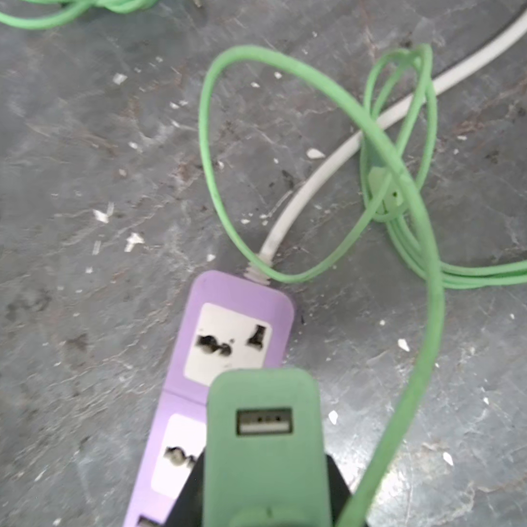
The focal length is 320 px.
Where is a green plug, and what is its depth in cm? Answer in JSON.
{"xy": [262, 445], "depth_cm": 6.8}
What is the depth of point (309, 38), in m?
0.178
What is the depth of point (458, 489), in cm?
16.2
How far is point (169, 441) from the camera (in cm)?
14.9
